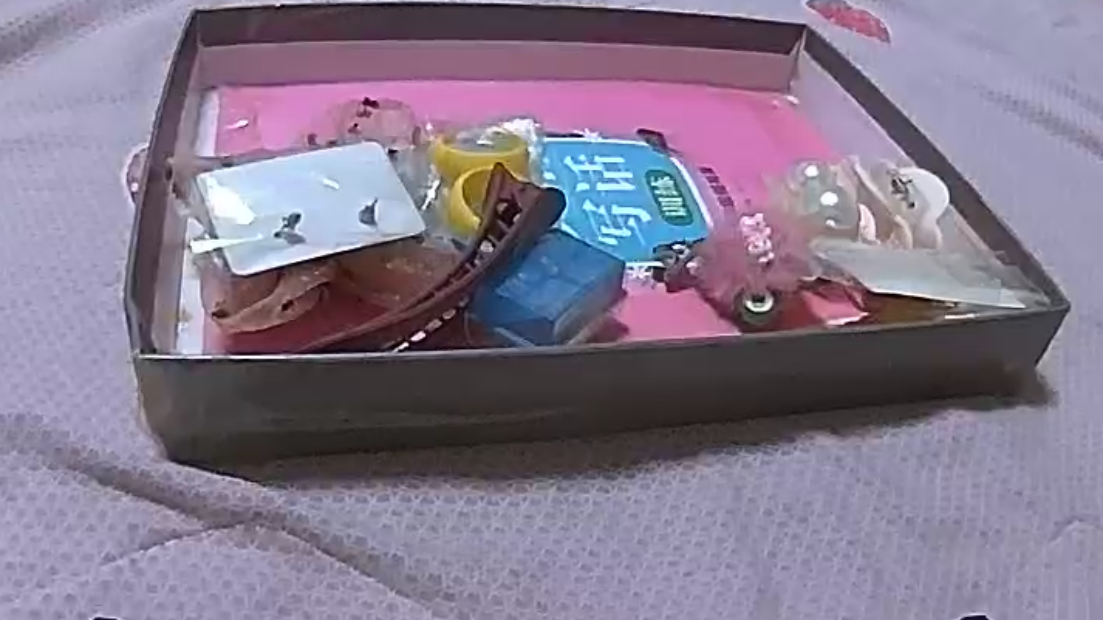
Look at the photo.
As the camera sees it, on which side, left or right, is the blue card at pixel (627, 197) free to be touched without a sideways swipe also catching the white earring card at pixel (307, 204)? Return JSON. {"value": "right"}
A bar sliding in from the left side of the image would reach which one last, the blue card at pixel (627, 197) or the white earring card at pixel (307, 204)? Return JSON. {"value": "the blue card"}
